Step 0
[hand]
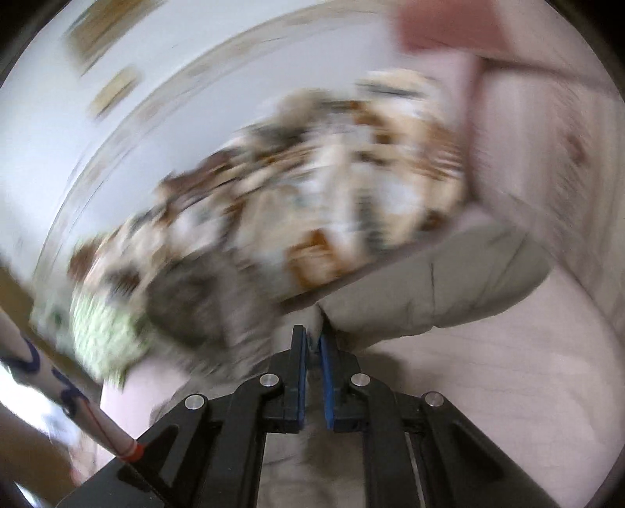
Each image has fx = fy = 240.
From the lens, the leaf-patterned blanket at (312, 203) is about 41.9 cm away.
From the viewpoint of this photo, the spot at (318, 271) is 44.1 cm away.
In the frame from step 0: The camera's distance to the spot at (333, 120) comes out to 45.9 cm.
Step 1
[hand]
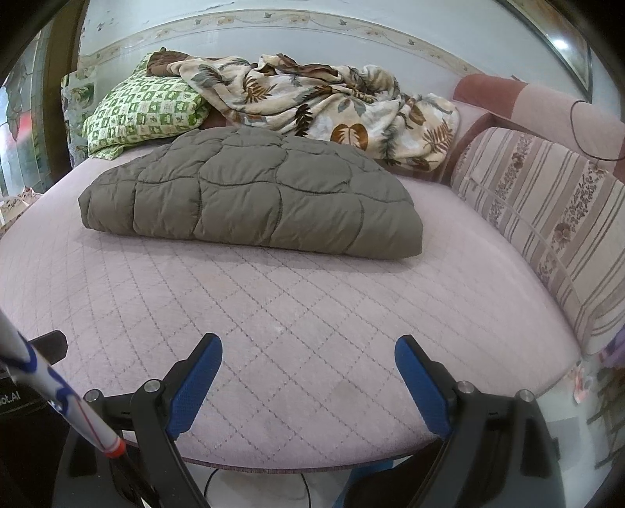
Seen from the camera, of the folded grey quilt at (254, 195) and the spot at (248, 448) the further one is the folded grey quilt at (254, 195).
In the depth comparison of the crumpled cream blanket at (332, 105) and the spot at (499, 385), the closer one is the spot at (499, 385).
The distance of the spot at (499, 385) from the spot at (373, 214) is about 27.1 cm.
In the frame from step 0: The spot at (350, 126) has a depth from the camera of 43.0 cm.
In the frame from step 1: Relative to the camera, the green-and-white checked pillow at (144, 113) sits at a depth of 47.2 cm.
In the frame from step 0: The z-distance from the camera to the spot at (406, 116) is 38.4 cm.
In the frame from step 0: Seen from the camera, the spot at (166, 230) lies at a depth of 48.5 cm.
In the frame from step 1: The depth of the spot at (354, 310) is 25.5 cm.
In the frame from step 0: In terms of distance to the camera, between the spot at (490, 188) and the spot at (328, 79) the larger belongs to the spot at (328, 79).
